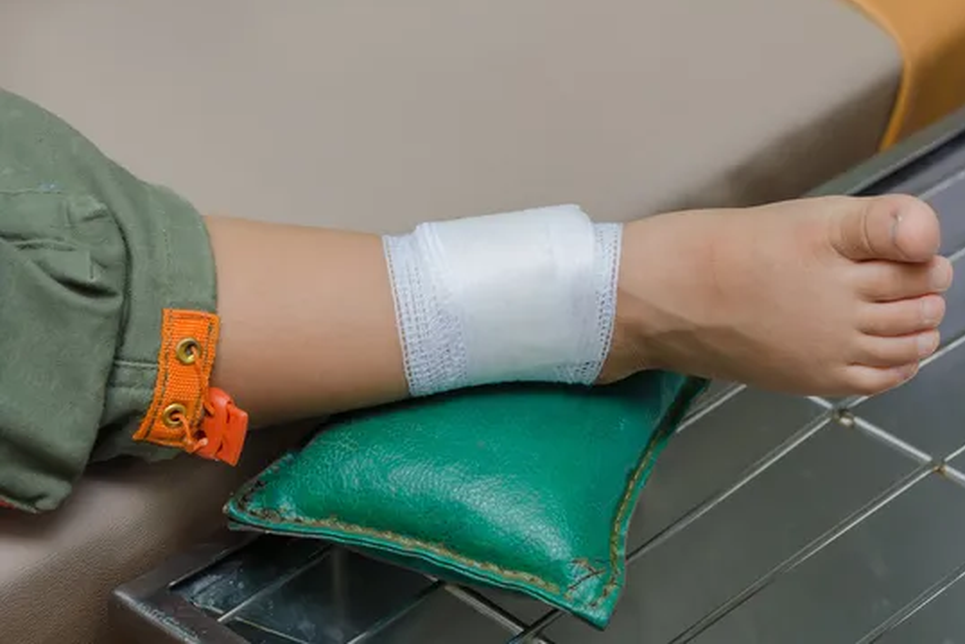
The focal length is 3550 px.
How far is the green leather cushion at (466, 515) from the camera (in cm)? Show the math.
Opposite edges: (228, 500), (614, 609)
Actual size: about 16.6 cm
Size in the image = sqrt((614 - 228)^2 + (609 - 500)^2) = 401 px
Distance = focal length * actual size / size in the image = 3550 * 16.6 / 401 = 147.0 cm
